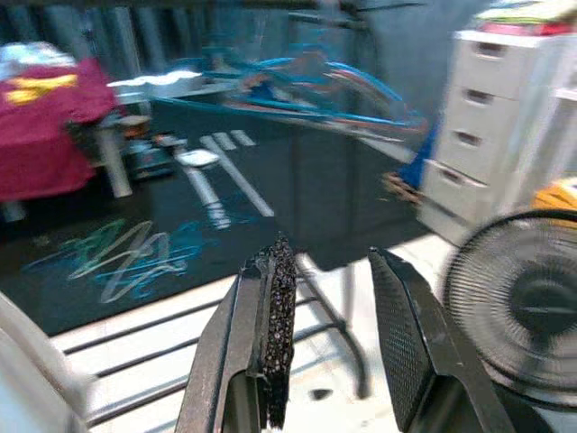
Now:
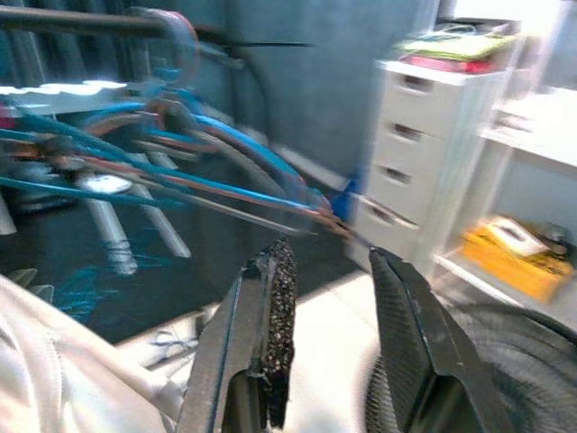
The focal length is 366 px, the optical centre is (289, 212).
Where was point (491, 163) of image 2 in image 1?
[566, 124]
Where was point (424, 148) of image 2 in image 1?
[496, 110]
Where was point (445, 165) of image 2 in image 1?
[518, 125]
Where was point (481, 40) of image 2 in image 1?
[561, 1]
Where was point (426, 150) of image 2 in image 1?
[499, 112]
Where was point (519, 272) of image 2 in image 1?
out of view
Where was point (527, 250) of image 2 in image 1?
out of view
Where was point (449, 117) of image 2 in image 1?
[523, 79]
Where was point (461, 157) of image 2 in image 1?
[534, 117]
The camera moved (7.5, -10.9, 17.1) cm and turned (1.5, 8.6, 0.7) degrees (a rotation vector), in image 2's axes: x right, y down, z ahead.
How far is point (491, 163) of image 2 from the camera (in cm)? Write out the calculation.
In image 1: (566, 124)
Lens distortion: small
Without the rotation = (566, 124) rotated by (-1.5, -8.6, -0.7) degrees = (486, 139)
Parallax in y = 139 - 163 = -24 px
Pixels from centre = 139 - 212 = -73 px
Depth = (focal length * move down - pixels from centre * move ahead) / parallax = (366 * (-10.9) - (-73) * 17.1) / (-24) = (-3989.4 - (-1248.3)) / (-24) = -2741.1 / (-24) = 114.2 cm
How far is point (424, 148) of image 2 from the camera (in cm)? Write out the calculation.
In image 1: (496, 110)
Lens distortion: small
Without the rotation = (496, 110) rotated by (-1.5, -8.6, -0.7) degrees = (427, 125)
Parallax in y = 125 - 148 = -23 px
Pixels from centre = 125 - 212 = -87 px
Depth = (focal length * move down - pixels from centre * move ahead) / parallax = (366 * (-10.9) - (-87) * 17.1) / (-23) = (-3989.4 - (-1487.7)) / (-23) = -2501.7 / (-23) = 108.8 cm
